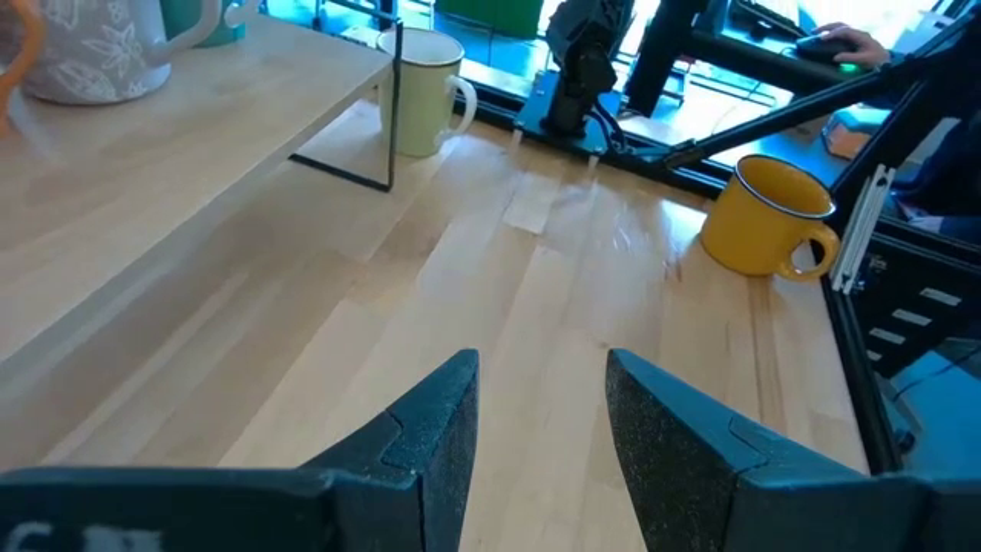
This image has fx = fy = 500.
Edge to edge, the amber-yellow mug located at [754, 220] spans 0.131 meters.
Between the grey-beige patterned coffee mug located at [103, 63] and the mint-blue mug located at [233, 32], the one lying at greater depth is the mint-blue mug.
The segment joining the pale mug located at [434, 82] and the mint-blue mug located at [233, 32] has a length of 0.195 meters.
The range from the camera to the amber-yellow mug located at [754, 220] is 0.526 meters.
